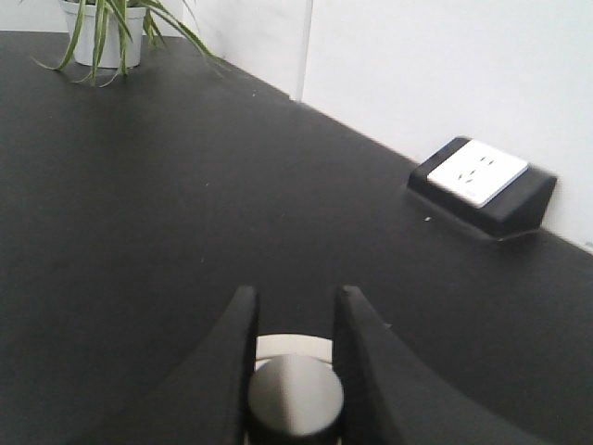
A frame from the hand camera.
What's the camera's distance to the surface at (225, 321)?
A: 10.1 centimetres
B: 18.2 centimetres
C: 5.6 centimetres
A: 10.1 centimetres
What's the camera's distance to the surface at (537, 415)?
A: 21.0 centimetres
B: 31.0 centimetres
B: 31.0 centimetres
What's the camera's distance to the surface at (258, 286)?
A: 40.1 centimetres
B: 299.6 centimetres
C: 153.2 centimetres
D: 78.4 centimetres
A: 40.1 centimetres
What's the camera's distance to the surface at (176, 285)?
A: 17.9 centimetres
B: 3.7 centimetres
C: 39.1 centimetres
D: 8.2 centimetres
C: 39.1 centimetres
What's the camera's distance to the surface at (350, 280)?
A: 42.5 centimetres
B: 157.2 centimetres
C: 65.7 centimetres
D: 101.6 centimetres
A: 42.5 centimetres
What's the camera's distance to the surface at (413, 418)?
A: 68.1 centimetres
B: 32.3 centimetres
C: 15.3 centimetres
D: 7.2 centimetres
D: 7.2 centimetres
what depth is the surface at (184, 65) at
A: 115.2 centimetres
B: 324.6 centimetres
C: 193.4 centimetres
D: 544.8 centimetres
A: 115.2 centimetres
